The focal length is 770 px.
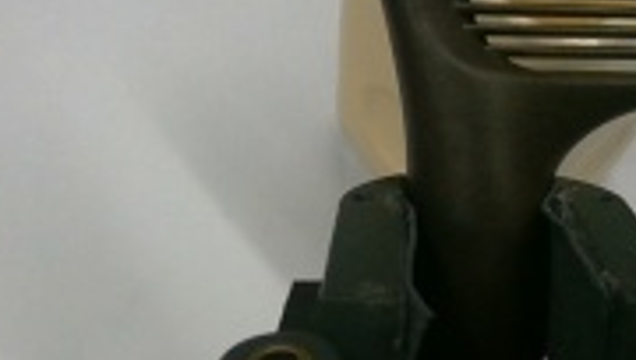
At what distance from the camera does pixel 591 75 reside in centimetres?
8.0

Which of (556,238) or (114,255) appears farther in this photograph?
(114,255)

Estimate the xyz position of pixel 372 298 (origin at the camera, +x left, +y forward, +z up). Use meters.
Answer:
(-0.005, 0.073, -0.011)

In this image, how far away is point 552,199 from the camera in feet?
0.292

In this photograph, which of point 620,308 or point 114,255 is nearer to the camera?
point 620,308

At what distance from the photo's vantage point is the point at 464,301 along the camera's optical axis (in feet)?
0.296

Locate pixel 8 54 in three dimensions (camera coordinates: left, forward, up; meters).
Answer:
(0.110, 0.294, 0.045)

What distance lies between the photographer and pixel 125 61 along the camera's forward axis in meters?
0.293

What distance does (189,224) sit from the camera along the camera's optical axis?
0.257m

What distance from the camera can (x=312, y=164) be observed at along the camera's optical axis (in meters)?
0.270

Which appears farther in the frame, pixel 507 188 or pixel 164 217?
pixel 164 217

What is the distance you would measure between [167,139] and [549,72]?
8.18 inches

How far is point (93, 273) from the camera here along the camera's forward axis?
0.811ft

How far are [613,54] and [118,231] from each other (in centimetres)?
20.0

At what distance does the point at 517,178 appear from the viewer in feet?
0.281

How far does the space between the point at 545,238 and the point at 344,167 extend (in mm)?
183
